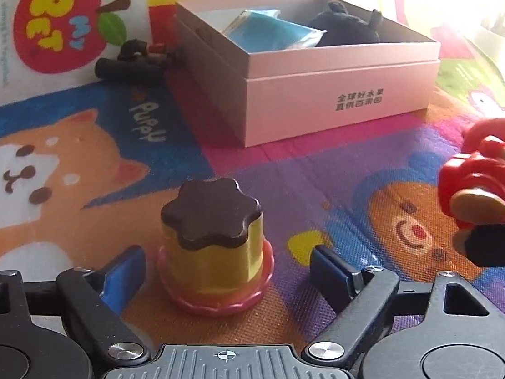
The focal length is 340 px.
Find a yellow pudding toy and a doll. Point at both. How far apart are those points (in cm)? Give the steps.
Yellow pudding toy: pixel (212, 251), depth ≈ 12.3 cm
Doll: pixel (487, 178), depth ≈ 10.6 cm
Offset in the image plane ≈ 11.3 cm
Depth offset = 12.3 - 10.6 = 1.7 cm
Distance = √(offset in the image plane² + depth offset²) = √(11.3² + 1.7²) = 11.4 cm
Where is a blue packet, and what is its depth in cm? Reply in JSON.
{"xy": [269, 31], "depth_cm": 24.1}
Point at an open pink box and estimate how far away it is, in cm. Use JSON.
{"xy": [338, 87], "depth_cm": 23.2}
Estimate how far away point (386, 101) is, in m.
0.258
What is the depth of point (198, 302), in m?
0.138
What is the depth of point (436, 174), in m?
0.212
